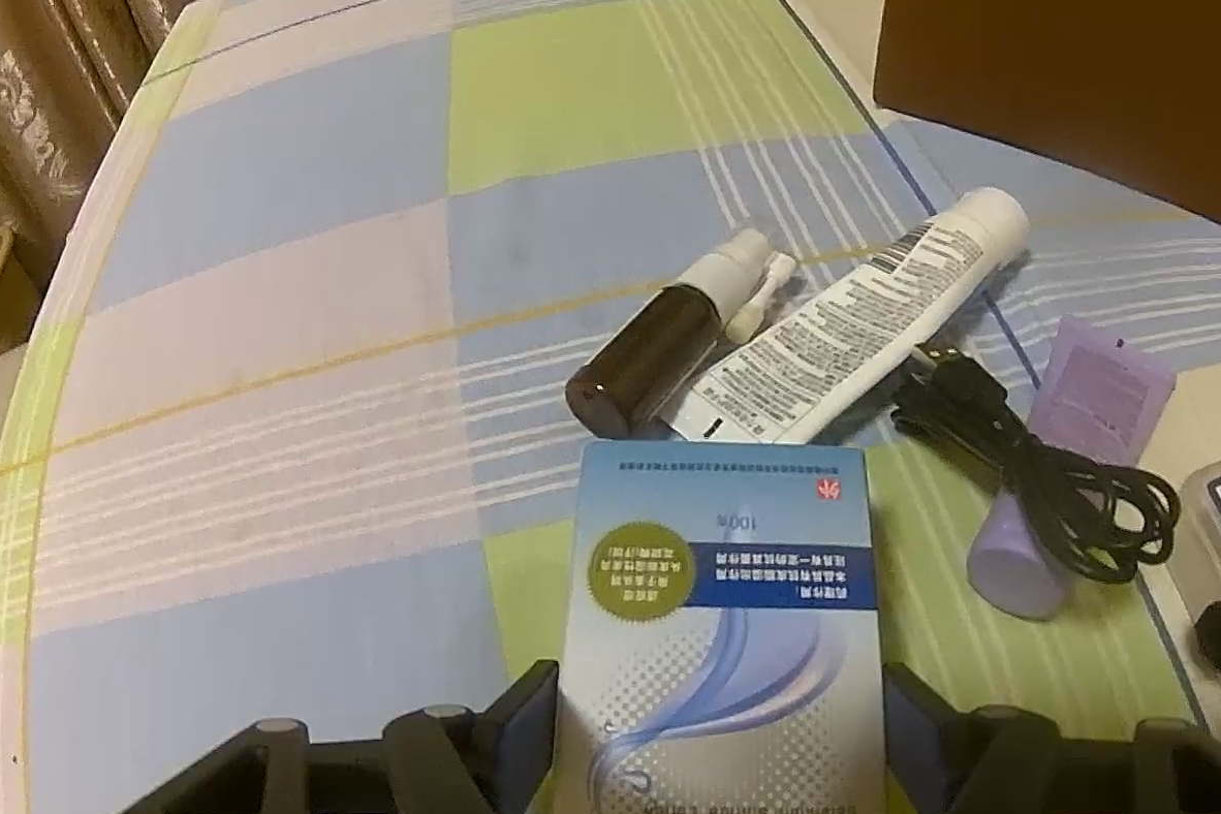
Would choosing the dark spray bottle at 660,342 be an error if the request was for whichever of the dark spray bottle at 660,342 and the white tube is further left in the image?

No.

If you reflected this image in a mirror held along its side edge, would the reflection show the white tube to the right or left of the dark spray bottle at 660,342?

Left.

